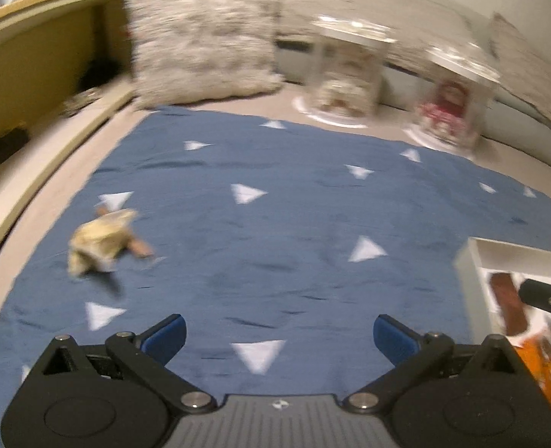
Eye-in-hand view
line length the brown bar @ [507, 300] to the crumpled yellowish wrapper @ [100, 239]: 0.495 m
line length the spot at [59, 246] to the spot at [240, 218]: 0.235 m
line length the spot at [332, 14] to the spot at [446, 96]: 0.371 m
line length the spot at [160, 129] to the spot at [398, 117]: 0.598 m
